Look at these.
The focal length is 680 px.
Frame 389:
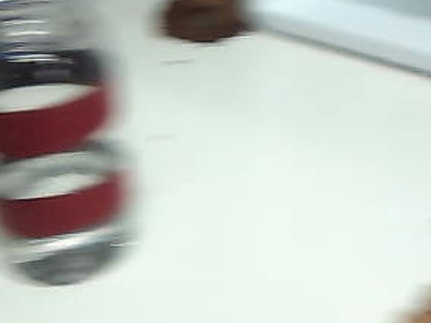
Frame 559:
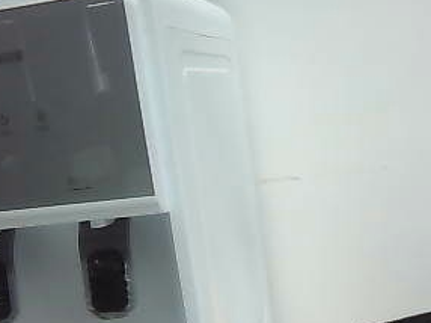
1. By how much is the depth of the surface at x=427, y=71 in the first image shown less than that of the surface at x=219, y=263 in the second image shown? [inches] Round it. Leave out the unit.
5
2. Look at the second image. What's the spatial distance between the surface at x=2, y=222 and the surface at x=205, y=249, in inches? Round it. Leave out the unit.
6
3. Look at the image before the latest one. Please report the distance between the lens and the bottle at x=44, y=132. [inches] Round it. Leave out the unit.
11
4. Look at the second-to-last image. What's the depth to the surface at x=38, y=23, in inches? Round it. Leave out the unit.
10
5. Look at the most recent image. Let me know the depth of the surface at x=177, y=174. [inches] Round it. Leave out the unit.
21
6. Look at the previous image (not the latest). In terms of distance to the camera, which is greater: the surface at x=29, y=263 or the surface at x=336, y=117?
surface at x=336, y=117
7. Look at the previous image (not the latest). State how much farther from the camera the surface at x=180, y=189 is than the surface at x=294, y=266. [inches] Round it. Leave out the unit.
2
